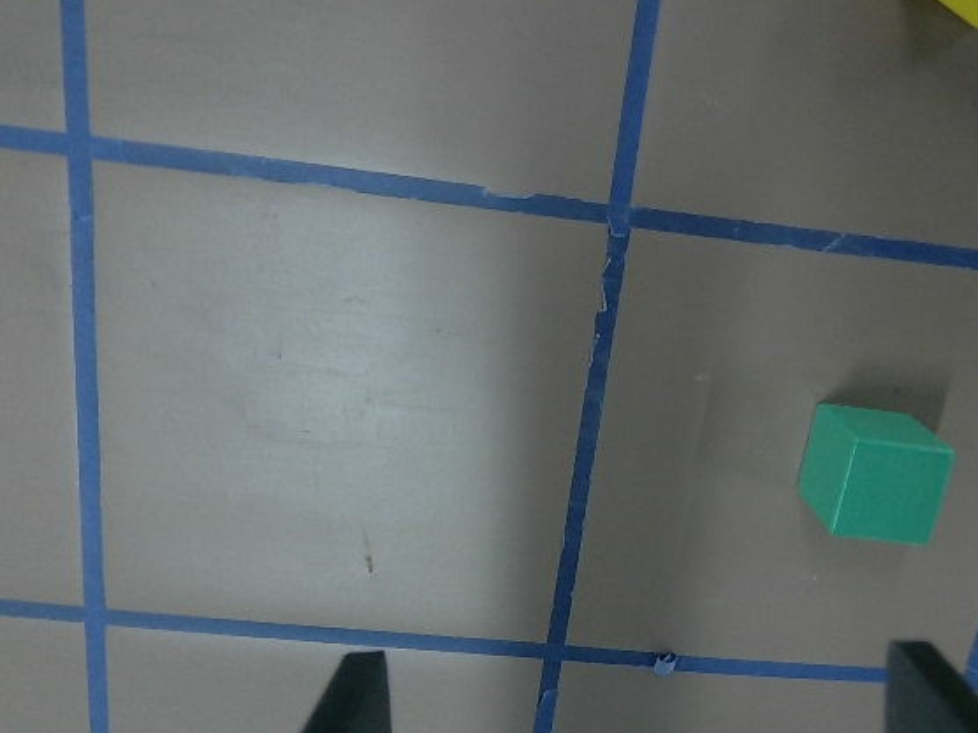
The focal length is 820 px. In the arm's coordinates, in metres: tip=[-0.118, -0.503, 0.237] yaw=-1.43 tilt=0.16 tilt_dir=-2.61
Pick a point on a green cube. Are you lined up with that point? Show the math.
Green cube: at (873, 482)
Going straight down, the gripper lands at: (564, 360)
Gap right in the picture ≈ 0.137 m
Gap up in the picture ≈ -0.050 m
Picture right, in the arm's axes = (cos(yaw), sin(yaw)) = (cos(-1.43), sin(-1.43)) = (0.140, -0.990)
Picture up, in the arm's axes = (-sin(yaw), cos(yaw)) = (0.990, 0.140)
Move = gap right × picture right + gap up × picture up = 0.137 × (0.140, -0.990) + (-0.050) × (0.990, 0.140) = (-0.030, -0.143) m
Target = tip + move = (-0.118, -0.503) + (-0.030, -0.143) = (-0.148, -0.646) m
Length of the move = √((-0.030)² + (-0.143)²) = 0.146 m
Lined up (within 0.02 m)? 0.146 ≥ 0.02, so no
